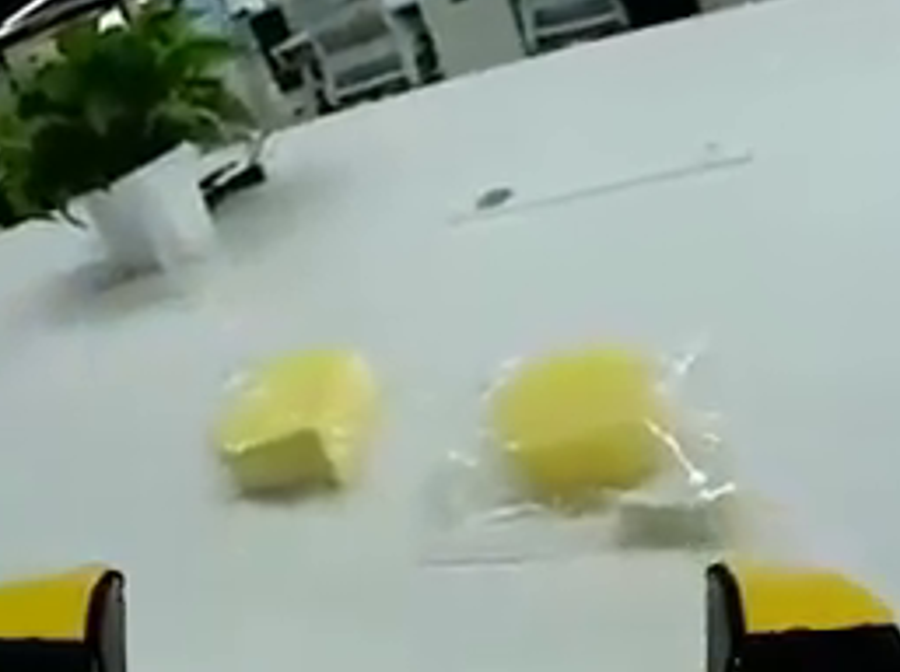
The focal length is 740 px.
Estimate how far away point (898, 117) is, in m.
0.54
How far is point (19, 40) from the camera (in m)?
5.33
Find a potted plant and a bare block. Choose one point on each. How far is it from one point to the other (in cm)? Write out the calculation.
Potted plant: pixel (124, 162), depth ≈ 83.3 cm
Bare block: pixel (295, 425), depth ≈ 40.4 cm
Gap across the image ≈ 34.8 cm
Depth gap = 83.3 − 40.4 = 42.9 cm
Distance = √(gap across the image² + depth gap²) = √(34.8² + 42.9²) = 55.2 cm
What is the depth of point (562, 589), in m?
0.29
